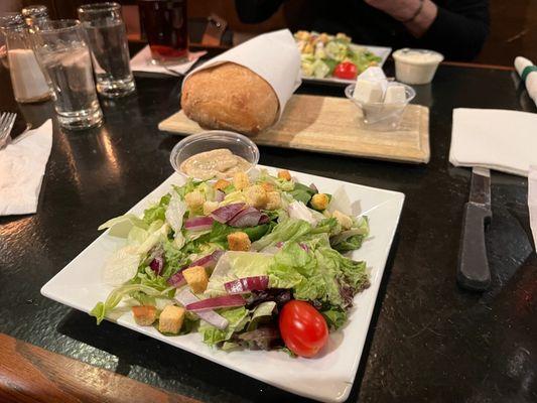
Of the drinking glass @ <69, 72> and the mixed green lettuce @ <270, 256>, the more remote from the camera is the drinking glass.
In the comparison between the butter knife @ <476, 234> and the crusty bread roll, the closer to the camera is the butter knife.
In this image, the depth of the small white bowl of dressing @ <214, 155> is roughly 23.2 inches.
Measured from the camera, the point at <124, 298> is 17.8 inches away.
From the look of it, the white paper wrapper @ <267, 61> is 26.8 inches from the camera.
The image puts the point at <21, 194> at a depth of 22.9 inches.
